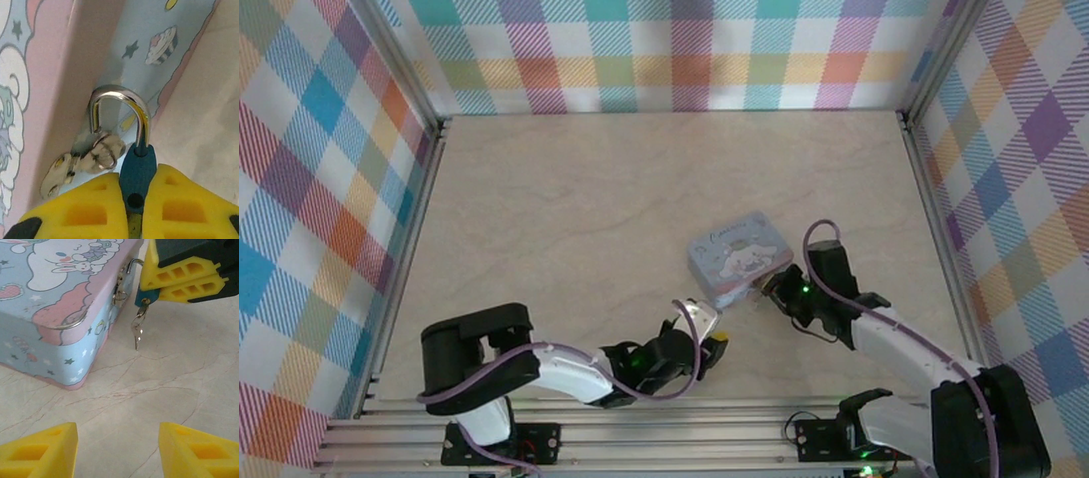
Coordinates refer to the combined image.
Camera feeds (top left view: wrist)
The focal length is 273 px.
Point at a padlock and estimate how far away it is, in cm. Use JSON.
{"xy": [136, 171], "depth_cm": 8.5}
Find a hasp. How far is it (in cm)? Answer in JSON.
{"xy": [87, 158], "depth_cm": 10.4}
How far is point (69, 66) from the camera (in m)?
0.068
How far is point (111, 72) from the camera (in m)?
0.084
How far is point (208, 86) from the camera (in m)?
0.122
